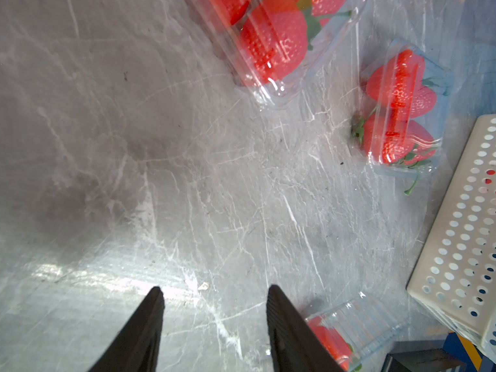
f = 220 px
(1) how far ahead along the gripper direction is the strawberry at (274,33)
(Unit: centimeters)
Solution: 6.3 cm.
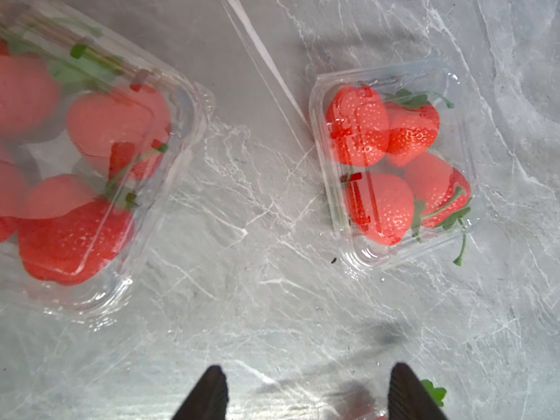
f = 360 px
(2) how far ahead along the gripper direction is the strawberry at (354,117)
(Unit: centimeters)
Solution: 12.0 cm.
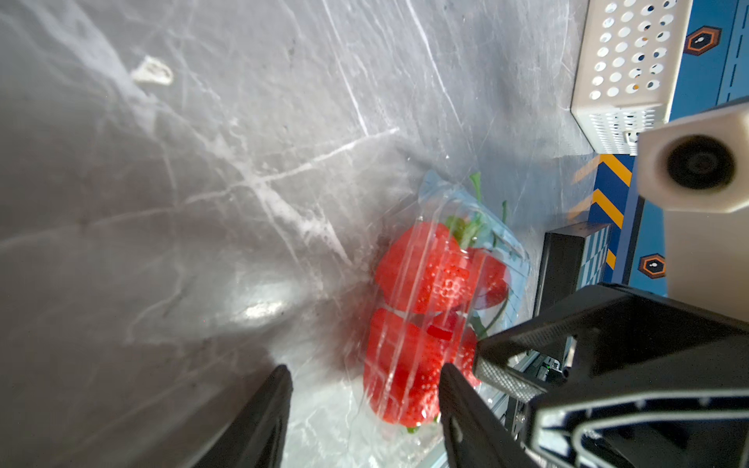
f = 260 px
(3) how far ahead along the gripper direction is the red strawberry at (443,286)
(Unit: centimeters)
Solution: 3.1 cm.
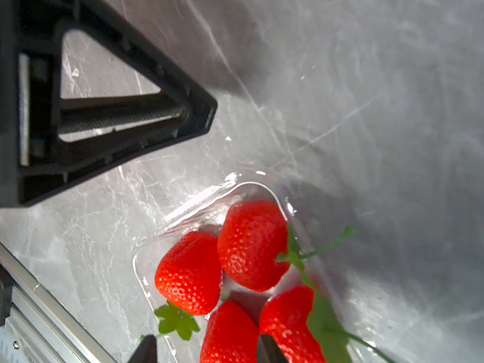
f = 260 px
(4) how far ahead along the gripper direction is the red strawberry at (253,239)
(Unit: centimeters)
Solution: 3.5 cm.
